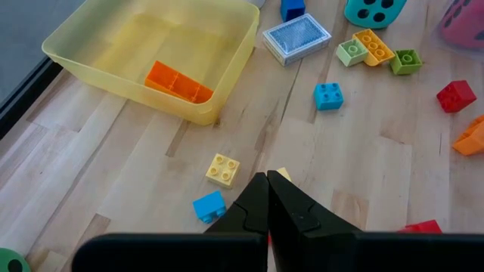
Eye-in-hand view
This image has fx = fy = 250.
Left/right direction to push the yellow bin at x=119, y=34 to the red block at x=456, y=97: right.
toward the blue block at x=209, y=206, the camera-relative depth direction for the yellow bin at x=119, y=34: closer
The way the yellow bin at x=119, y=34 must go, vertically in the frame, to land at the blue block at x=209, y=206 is down.
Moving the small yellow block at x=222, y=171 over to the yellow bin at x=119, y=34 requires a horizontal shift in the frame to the left.
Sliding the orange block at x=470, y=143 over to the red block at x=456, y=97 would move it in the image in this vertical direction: up.
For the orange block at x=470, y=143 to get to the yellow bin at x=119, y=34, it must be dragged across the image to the left.
